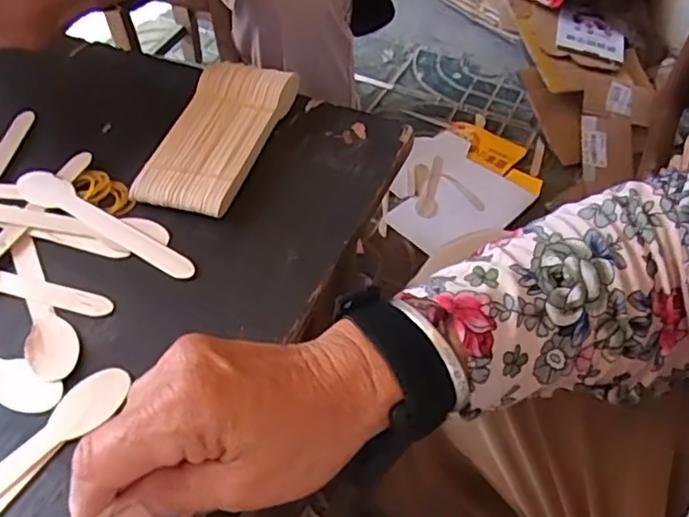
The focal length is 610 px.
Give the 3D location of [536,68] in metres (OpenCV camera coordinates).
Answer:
(0.373, -0.368, 1.175)

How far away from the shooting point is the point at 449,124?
120.0 cm

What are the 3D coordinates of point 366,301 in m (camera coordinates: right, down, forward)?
(0.010, 0.020, 0.281)

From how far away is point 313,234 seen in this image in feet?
1.343

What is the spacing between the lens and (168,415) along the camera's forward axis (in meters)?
0.214

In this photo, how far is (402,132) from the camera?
47.9 centimetres

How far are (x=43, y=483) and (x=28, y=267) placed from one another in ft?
0.489

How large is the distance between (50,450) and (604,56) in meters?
1.202

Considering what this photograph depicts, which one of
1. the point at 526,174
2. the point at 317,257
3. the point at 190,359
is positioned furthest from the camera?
the point at 526,174

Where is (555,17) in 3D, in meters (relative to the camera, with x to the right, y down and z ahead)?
(0.425, -0.484, 1.219)

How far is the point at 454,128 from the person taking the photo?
1.184 m

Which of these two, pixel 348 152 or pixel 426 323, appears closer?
pixel 426 323

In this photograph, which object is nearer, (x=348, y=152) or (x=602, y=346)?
(x=602, y=346)

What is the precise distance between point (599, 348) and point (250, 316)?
19.6 centimetres

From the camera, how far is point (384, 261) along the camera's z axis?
3.097ft

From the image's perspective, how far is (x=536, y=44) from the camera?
1.203 meters

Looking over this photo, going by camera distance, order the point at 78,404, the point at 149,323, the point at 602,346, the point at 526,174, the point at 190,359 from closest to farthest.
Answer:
the point at 190,359, the point at 602,346, the point at 78,404, the point at 149,323, the point at 526,174

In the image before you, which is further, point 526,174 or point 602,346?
point 526,174

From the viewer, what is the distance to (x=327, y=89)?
65.0 centimetres

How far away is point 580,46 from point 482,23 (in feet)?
0.742

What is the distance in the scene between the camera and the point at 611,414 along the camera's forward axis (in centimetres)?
35.3

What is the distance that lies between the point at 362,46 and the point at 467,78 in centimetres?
24.4

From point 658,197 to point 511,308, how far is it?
0.103m
